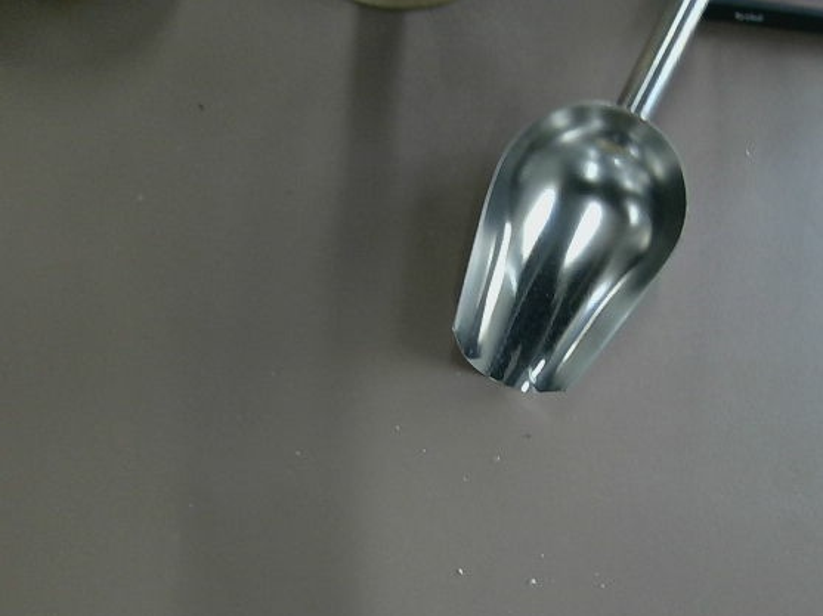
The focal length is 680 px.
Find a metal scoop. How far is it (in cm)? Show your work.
Location: (585, 198)
Edge pixels: (500, 163), (685, 213)
Span in the image = √((685 - 500)² + (213 - 163)²) = 192 px
Real span ≈ 9.6 cm
Depth = focal length × real span / span in the image = 680 × 9.6 / 192 = 34.0 cm
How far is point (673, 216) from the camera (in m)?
0.34
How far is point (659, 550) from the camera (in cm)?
37.5
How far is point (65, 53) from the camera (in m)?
0.36
